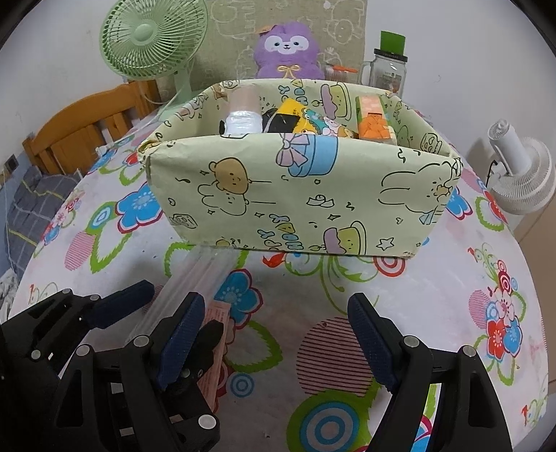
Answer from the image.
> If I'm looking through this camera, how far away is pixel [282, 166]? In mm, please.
104 millimetres.
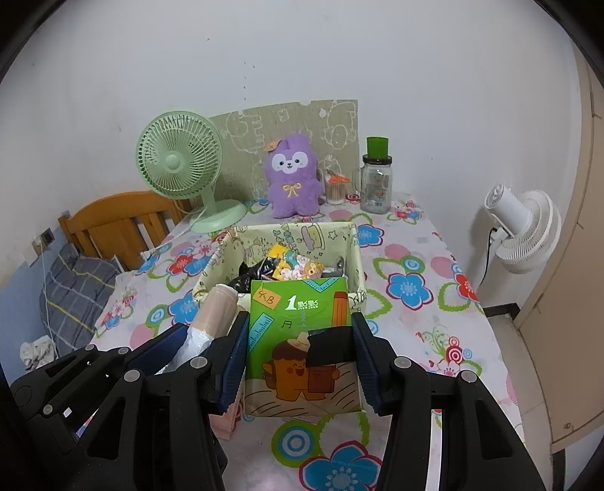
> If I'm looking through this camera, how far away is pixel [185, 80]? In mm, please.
468 millimetres.
